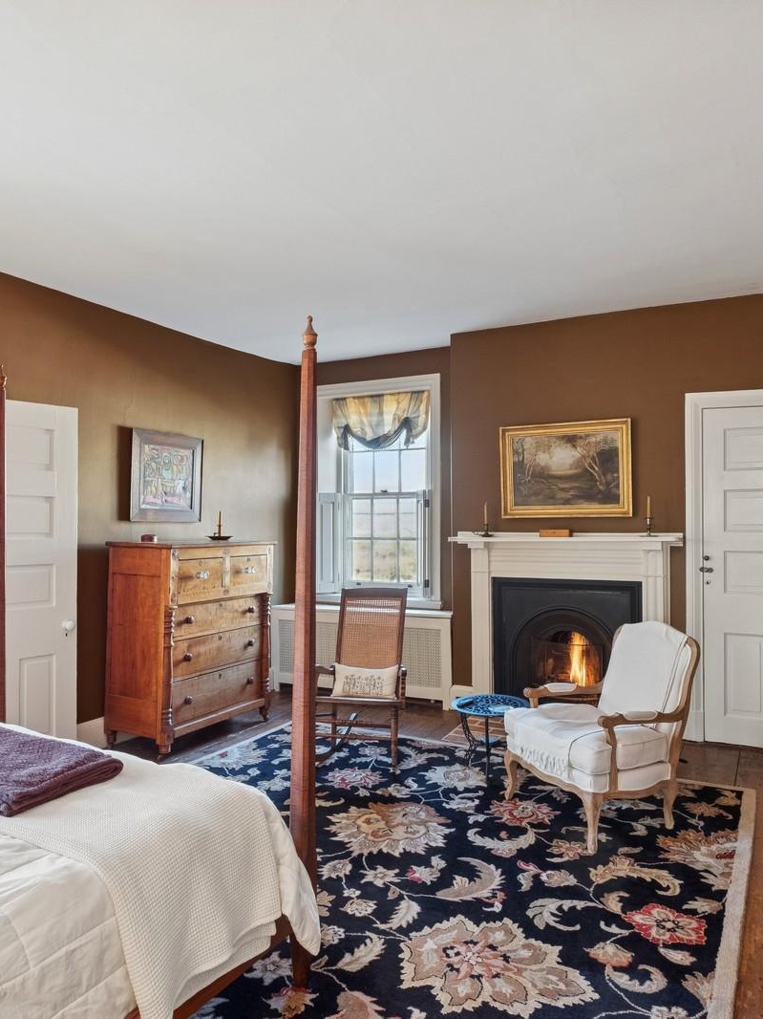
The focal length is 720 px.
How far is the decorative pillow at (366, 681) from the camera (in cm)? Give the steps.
Edges: (333, 680), (398, 681)
True size ~ 36.1 cm
Size in the image = sqrt((398 - 333)**2 + (681 - 680)**2) = 65 px
Distance = focal length * true size / size in the image = 720 * 36.1 / 65 = 399.9 cm
